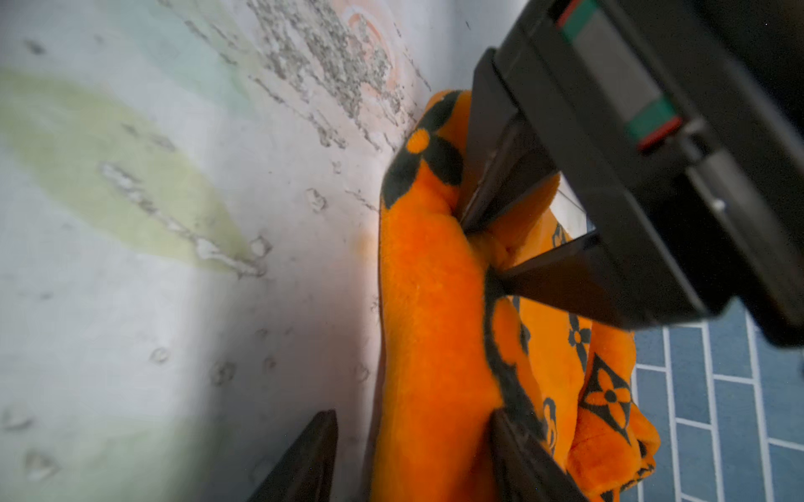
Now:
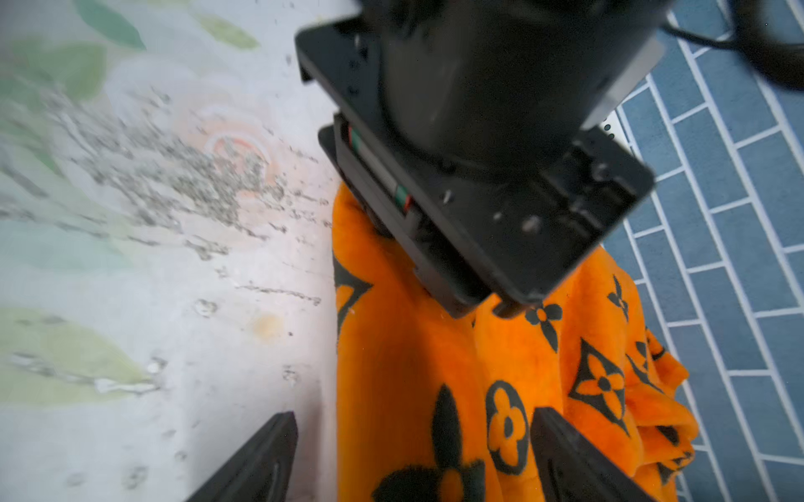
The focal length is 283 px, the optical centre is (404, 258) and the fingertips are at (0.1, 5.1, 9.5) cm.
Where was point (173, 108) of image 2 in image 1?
out of view
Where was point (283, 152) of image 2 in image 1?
[406, 62]
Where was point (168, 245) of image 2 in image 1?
[293, 109]
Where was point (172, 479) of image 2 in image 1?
[258, 386]
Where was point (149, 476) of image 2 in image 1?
[236, 376]
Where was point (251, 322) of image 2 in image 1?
[353, 236]
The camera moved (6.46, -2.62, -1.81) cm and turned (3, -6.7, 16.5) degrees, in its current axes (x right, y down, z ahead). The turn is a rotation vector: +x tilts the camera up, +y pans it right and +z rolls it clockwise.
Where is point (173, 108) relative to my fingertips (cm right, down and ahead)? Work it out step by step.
Same point in image 1: out of view, so can't triangulate
Depth ≈ 13.9 cm
Right of the camera ≈ -11.4 cm
Down from the camera ≈ -6.9 cm
From the fingertips = (right, down, depth) - fingertips = (-11.4, -6.9, 13.9) - (0.1, 5.1, 9.5) = (-11.5, -12.0, 4.4) cm
Would the fingertips close on that exact spot? no
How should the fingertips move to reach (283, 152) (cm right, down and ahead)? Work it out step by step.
Same point in image 1: (406, 62)
Lens distortion: small
Without the rotation = (406, 62) rotated by (-3, 6.7, -16.5) degrees = (386, 86)
Disparity in x = 386 - 283 = 103 px
Pixels from centre = 386 - 404 = -18 px
Depth = (focal length · move right - pixels from centre · move ahead) / disparity = (283 · 6.46 - (-18) · (-1.81)) / 103 = (1828.18 - 32.58) / 103 = 1795.6 / 103 = 17.4 cm
Right of the camera ≈ -7.5 cm
Down from the camera ≈ -6.2 cm
From the fingertips = (right, down, depth) - fingertips = (-7.5, -6.2, 17.4) - (0.1, 5.1, 9.5) = (-7.6, -11.3, 7.9) cm
Would the fingertips close on that exact spot? no
